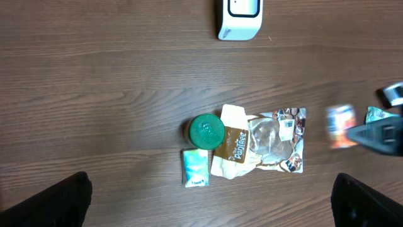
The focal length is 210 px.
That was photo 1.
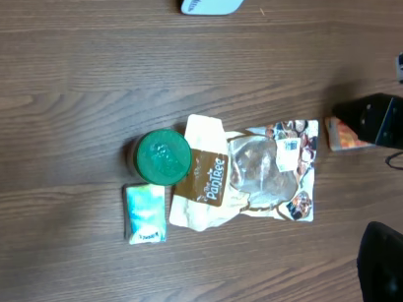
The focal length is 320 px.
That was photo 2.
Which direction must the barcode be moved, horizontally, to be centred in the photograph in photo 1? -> left
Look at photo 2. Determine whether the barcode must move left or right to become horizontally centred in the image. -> left
